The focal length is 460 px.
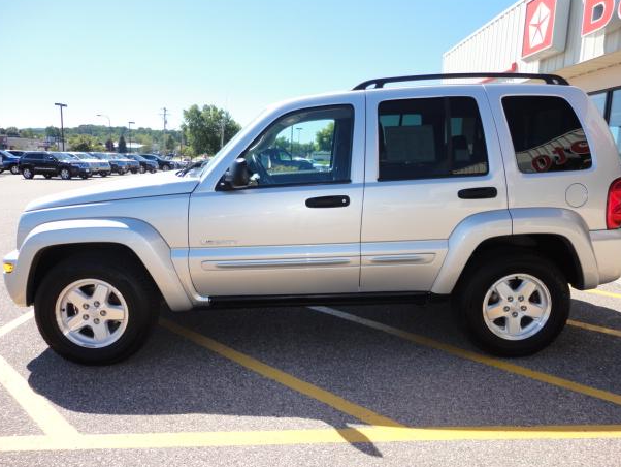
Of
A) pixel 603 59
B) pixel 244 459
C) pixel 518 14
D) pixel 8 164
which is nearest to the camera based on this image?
pixel 244 459

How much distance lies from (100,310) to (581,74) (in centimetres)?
1121

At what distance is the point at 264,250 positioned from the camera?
334 centimetres

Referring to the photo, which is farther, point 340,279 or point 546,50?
point 546,50

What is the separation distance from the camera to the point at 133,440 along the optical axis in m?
2.61

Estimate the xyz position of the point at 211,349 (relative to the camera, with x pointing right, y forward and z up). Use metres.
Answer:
(-0.81, 3.77, -0.95)

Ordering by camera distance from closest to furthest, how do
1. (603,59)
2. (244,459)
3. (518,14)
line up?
(244,459) < (603,59) < (518,14)

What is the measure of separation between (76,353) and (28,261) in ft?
2.47

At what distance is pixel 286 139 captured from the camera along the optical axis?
346 cm

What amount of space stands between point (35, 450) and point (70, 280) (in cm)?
119

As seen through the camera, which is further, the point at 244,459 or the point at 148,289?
the point at 148,289

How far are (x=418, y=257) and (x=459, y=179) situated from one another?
0.65 m

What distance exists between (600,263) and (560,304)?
1.40 feet

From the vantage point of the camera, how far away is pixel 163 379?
3.27 metres

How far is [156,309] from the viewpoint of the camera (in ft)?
11.4

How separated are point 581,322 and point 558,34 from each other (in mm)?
7596

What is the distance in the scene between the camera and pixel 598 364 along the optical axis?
3.45 metres

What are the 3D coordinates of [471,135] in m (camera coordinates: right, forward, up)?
(1.21, 3.40, 0.73)

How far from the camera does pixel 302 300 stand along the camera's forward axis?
3487 mm

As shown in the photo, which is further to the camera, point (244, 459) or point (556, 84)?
point (556, 84)

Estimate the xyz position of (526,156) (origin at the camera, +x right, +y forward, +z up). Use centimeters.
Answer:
(161, 338, 57)

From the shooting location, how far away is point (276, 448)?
252cm

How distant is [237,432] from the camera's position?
8.77 ft
